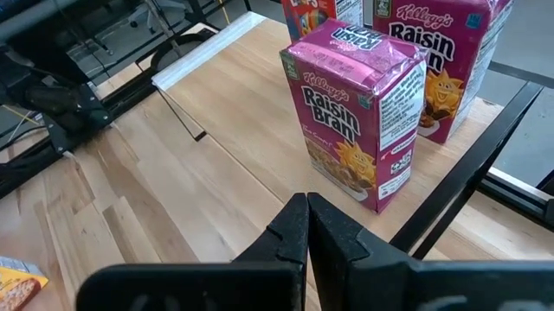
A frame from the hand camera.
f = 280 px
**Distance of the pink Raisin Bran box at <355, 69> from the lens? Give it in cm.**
Measured from the camera, the pink Raisin Bran box at <355, 69> is 13.7 centimetres away.

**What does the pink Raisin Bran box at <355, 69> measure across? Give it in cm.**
A gripper closing on the pink Raisin Bran box at <355, 69> needs an opening of about 7.9 centimetres.

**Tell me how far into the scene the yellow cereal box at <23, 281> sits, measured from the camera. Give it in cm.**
From the lens, the yellow cereal box at <23, 281> is about 39.8 centimetres away.

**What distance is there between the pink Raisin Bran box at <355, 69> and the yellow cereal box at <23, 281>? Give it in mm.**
distance from the pink Raisin Bran box at <355, 69> to the yellow cereal box at <23, 281> is roughly 531 millimetres

